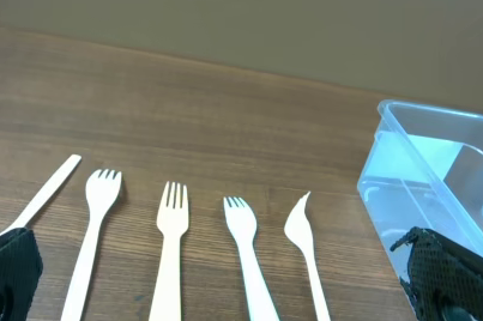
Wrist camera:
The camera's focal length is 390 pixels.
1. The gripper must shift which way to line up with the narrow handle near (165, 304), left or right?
left
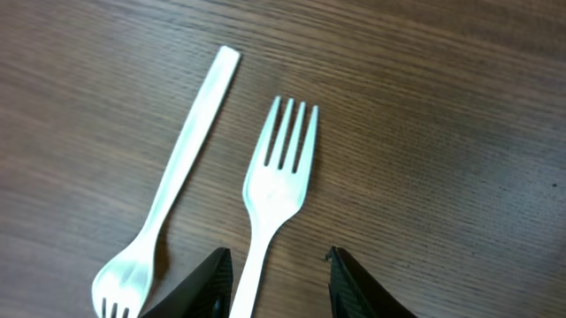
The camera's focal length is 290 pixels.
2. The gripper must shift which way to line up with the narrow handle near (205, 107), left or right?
left
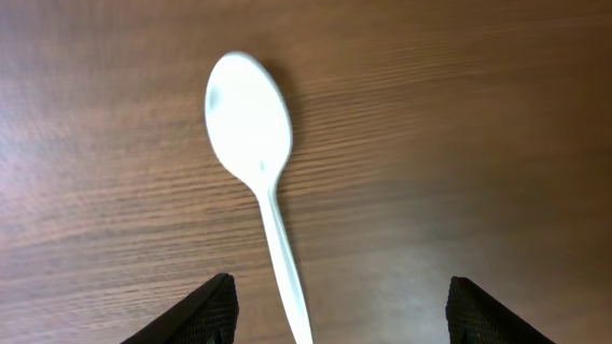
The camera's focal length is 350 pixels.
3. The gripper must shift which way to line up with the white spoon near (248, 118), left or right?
left
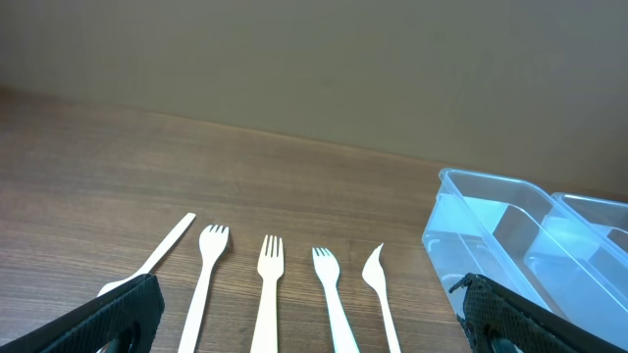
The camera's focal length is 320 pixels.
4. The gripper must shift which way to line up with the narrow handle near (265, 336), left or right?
left
